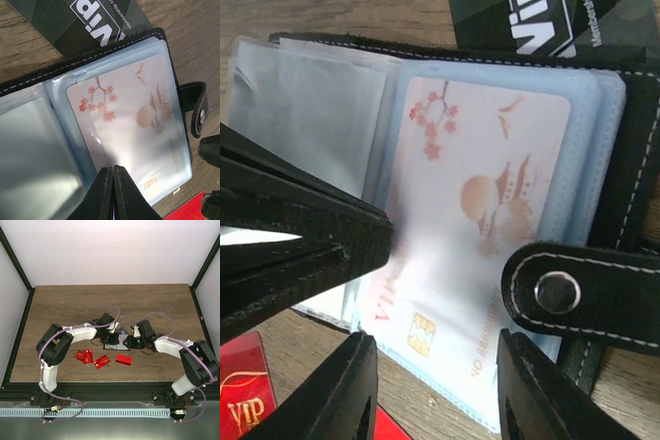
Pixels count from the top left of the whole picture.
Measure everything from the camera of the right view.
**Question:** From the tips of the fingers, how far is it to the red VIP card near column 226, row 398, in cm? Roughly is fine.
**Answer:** 16

